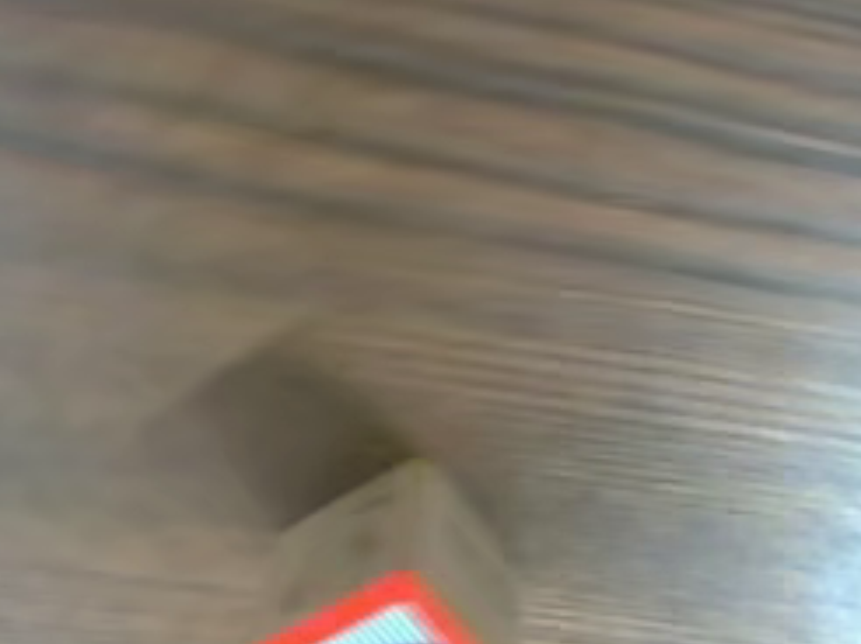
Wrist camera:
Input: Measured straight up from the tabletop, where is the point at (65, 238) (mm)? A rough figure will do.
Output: 0 mm
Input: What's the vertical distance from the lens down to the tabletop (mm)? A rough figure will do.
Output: 156 mm
